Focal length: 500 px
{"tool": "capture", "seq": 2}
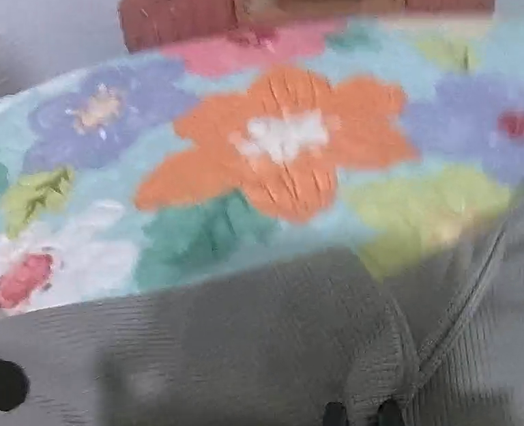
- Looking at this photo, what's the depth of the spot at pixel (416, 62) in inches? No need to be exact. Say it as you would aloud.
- fifteen inches
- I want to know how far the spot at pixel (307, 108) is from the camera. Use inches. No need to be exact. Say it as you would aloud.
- thirteen inches
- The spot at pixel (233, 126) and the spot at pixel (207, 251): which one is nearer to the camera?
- the spot at pixel (207, 251)
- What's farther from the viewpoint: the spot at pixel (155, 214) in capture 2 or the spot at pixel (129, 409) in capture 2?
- the spot at pixel (155, 214) in capture 2
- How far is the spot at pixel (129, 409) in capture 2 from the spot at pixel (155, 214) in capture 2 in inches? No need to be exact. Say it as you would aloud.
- five inches
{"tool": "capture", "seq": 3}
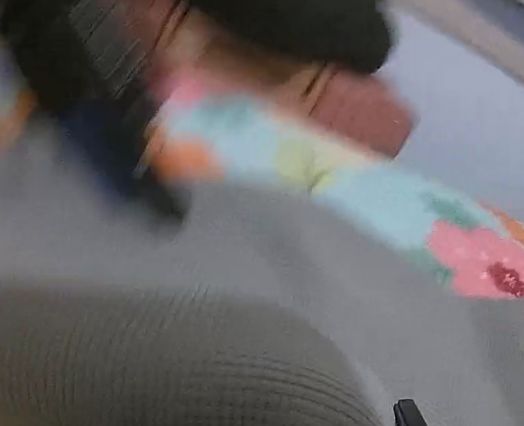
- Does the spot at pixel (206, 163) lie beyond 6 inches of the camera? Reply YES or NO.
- YES
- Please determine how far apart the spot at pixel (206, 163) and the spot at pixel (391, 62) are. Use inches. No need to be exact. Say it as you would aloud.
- twenty-three inches
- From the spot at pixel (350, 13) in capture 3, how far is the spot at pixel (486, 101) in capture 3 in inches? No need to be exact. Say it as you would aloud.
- seventeen inches
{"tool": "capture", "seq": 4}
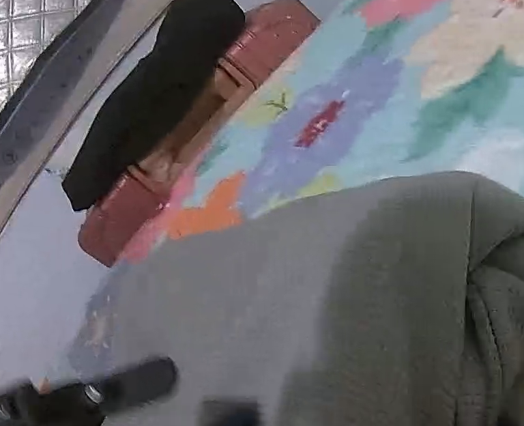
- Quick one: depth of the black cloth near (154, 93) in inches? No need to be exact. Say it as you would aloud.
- twenty-four inches
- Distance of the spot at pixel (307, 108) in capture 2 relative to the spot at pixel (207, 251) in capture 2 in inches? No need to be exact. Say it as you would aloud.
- six inches
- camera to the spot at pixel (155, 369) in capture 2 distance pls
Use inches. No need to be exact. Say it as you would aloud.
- six inches
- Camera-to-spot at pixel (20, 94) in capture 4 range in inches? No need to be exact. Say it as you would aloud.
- thirty-two inches
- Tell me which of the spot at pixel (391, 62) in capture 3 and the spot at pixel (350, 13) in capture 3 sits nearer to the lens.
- the spot at pixel (350, 13) in capture 3
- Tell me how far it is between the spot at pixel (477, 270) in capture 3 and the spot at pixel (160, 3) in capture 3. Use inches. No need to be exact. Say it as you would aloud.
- sixteen inches
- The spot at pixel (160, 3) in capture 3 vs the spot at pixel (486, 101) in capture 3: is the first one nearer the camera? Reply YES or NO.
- YES
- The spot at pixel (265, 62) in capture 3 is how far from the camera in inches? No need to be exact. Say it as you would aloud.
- twenty-one inches
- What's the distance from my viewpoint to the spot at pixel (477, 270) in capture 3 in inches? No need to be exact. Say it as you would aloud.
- sixteen inches
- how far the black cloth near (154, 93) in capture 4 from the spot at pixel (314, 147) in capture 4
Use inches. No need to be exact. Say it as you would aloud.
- twelve inches
